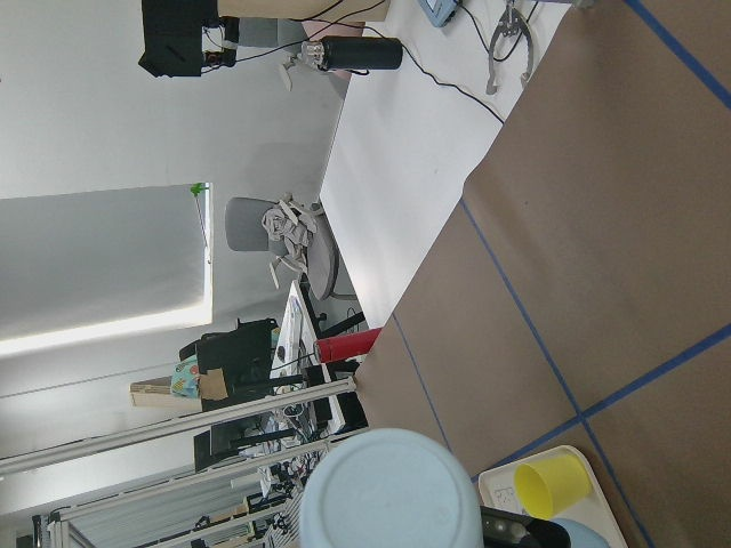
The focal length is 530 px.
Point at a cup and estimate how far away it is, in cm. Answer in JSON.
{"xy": [552, 484], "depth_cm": 68.2}
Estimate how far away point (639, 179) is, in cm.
59.3
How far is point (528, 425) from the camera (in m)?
0.840
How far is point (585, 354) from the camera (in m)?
0.705
